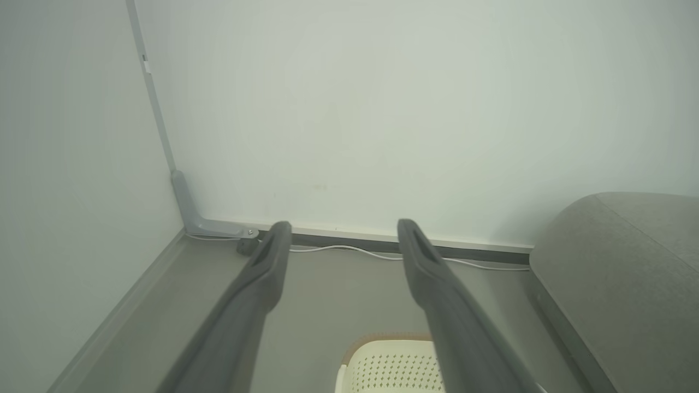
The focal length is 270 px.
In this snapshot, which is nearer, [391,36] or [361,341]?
[361,341]

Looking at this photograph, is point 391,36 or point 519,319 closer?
point 391,36

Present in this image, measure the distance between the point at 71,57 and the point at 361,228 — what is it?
2.347 feet

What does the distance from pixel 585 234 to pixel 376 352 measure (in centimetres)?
48.7

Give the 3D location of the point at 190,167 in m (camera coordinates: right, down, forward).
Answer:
(-0.443, -0.111, 0.726)

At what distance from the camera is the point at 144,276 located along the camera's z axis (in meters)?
0.626

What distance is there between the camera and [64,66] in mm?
384

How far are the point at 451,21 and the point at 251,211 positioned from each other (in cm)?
69.1

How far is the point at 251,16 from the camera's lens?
525mm

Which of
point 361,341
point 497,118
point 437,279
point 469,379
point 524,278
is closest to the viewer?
point 469,379

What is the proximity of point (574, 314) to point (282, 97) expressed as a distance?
786 millimetres

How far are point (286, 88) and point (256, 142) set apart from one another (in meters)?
0.160

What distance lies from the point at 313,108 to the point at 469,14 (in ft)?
1.216

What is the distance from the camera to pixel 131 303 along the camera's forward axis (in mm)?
591

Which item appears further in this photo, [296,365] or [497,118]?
[497,118]

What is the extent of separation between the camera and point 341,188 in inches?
29.33

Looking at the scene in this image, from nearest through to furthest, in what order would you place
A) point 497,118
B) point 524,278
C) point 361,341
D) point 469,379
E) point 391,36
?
point 469,379
point 361,341
point 391,36
point 497,118
point 524,278

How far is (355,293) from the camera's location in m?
0.711

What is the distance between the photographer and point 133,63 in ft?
1.715

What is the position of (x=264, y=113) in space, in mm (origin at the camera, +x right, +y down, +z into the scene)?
(-207, -227, 636)

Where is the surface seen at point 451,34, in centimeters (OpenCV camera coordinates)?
(20.2, -35.1, 53.0)

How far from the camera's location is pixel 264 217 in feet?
2.677

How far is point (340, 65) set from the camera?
571 mm
